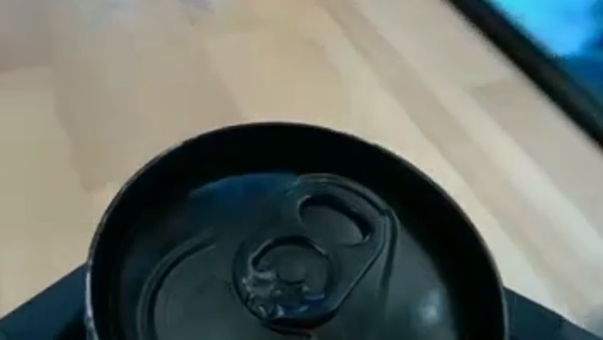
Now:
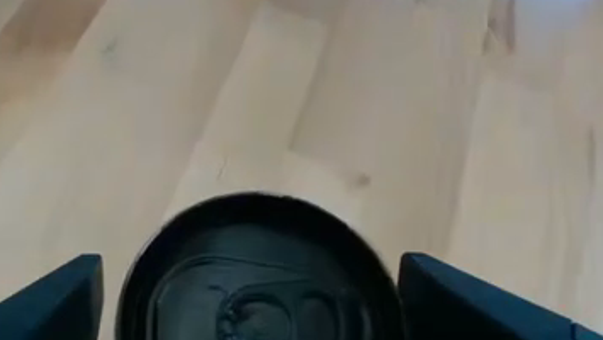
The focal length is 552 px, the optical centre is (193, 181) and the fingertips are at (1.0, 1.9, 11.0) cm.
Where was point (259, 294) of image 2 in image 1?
[262, 244]
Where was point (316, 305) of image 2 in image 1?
[316, 211]
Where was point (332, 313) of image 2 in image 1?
[336, 207]
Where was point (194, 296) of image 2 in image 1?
[191, 308]
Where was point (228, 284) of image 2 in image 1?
[216, 270]
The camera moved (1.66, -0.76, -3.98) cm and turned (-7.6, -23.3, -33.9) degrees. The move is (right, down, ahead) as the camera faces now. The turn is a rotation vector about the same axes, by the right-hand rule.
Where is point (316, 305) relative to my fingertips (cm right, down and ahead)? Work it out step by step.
Same point in image 1: (316, 211)
Lens distortion: small
Without the rotation = (316, 211) rotated by (7.6, 23.3, 33.9) degrees = (549, 288)
Shift in x = 549 - 316 = 233 px
Pixels from centre = 549 - 193 = 356 px
Depth = (focal length · move right - pixels from centre · move ahead) / shift = (552 · 1.66 - 356 · (-3.98)) / 233 = (916.32 - (-1416.88)) / 233 = 2333.2 / 233 = 10.0 cm
Right of the camera = (x - centre x) · depth / focal length = (316 - 193) · 10.0 / 552 = 2.2 cm
Down from the camera = (y - centre y) · depth / focal length = (305 - 181) · 10.0 / 552 = 2.2 cm
Offset = (right, down, depth) - fingertips = (2.2, 2.2, 10.0) - (1.0, 1.9, 11.0) = (1.2, 0.3, -1.0) cm
Between the fingers? yes
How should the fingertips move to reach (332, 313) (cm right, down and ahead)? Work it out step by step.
Same point in image 1: (336, 207)
Lens distortion: small
Without the rotation = (336, 207) rotated by (7.6, 23.3, 33.9) degrees = (575, 299)
Shift in x = 575 - 332 = 243 px
Pixels from centre = 575 - 193 = 382 px
Depth = (focal length · move right - pixels from centre · move ahead) / shift = (552 · 1.66 - 382 · (-3.98)) / 243 = (916.32 - (-1520.36)) / 243 = 2436.68 / 243 = 10.0 cm
Right of the camera = (x - centre x) · depth / focal length = (332 - 193) · 10.0 / 552 = 2.5 cm
Down from the camera = (y - centre y) · depth / focal length = (313 - 181) · 10.0 / 552 = 2.4 cm
Offset = (right, down, depth) - fingertips = (2.5, 2.4, 10.0) - (1.0, 1.9, 11.0) = (1.5, 0.5, -1.0) cm
Between the fingers? yes
